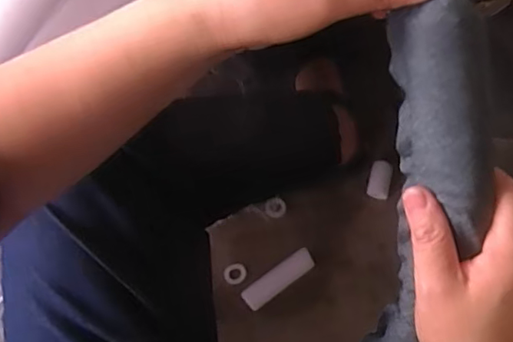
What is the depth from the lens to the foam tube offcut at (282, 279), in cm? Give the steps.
Edges: (245, 303), (310, 254)
Physical size parallel to the image plane: about 16.0 cm
Size in the image = sqrt((310 - 245)^2 + (303 - 254)^2) = 81 px
Focal length: about 560 px
Depth = focal length * physical size / size in the image = 560 * 16.0 / 81 = 110.6 cm
